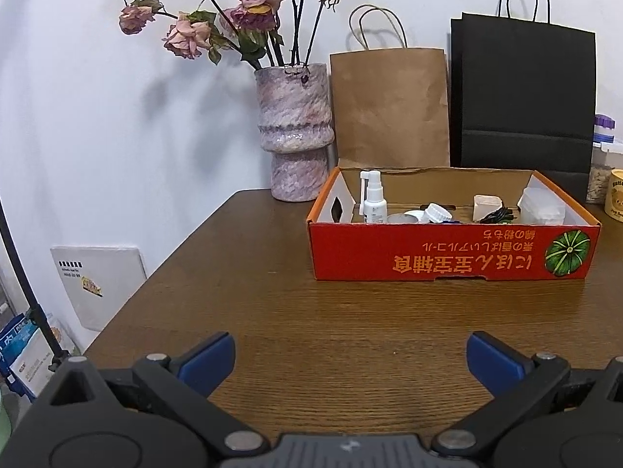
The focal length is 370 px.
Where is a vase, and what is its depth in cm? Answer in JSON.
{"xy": [295, 111], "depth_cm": 56.4}
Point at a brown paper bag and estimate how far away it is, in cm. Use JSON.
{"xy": [390, 100], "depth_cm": 60.2}
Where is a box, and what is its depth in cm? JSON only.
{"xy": [347, 247], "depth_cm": 38.3}
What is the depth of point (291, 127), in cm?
57.4
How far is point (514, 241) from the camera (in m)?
0.361
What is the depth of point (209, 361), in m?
0.114
